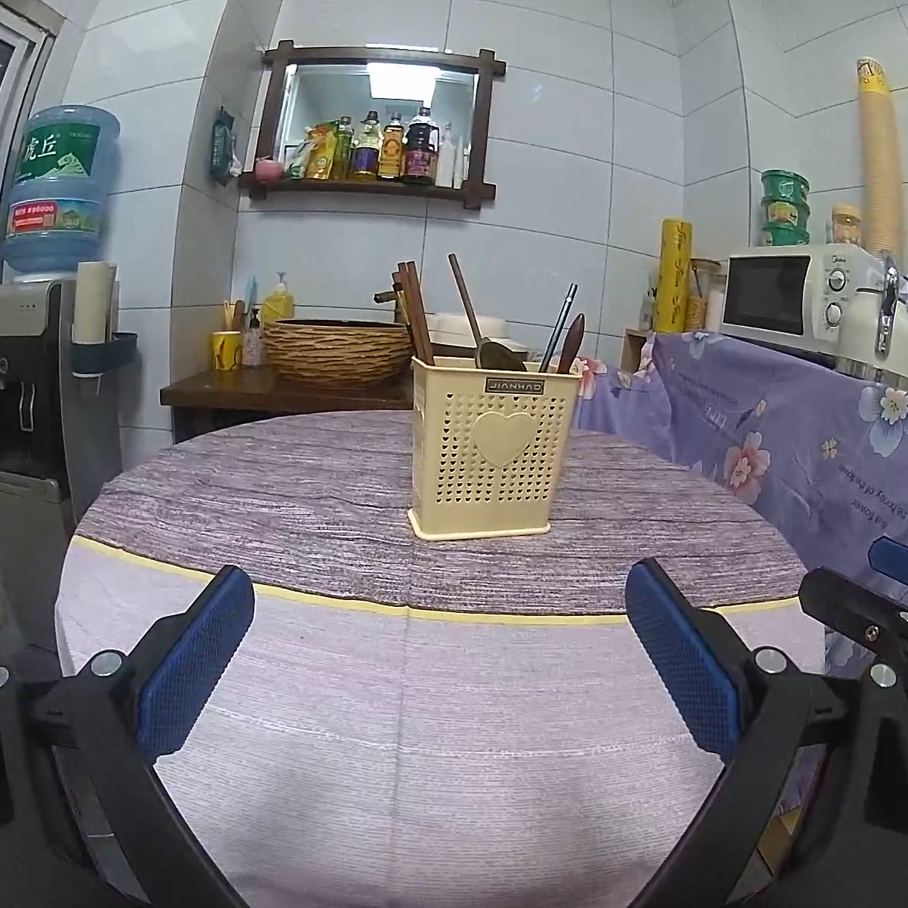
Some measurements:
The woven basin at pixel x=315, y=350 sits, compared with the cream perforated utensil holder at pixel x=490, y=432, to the left in the photo.
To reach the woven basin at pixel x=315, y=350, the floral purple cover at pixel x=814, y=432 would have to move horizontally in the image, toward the left.
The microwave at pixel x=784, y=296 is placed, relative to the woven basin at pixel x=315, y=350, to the right in this shot.
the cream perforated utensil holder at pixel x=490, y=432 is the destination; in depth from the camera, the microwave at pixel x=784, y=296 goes closer
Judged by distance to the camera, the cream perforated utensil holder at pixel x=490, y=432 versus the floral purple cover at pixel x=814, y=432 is closer.
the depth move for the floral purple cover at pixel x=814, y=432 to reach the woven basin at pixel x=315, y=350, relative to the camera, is farther
